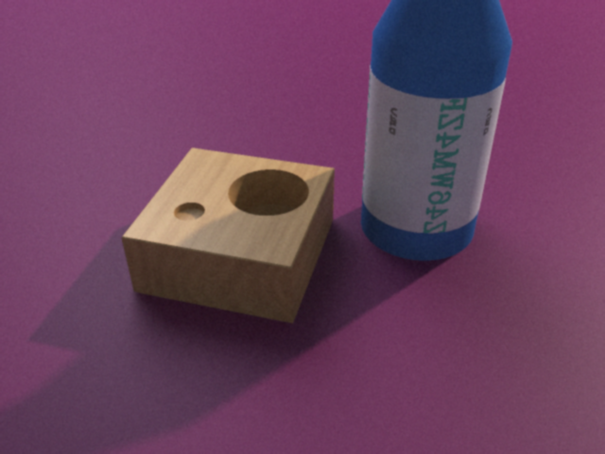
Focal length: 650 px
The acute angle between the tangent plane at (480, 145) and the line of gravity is 0 deg.
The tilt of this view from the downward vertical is 52 deg.
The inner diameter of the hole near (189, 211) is 1.2 centimetres.
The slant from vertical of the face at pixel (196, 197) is 89 deg.
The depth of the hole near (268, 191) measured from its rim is 1.9 centimetres.
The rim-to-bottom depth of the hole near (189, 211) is 0.3 centimetres.
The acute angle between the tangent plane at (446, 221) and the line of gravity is 0 deg.
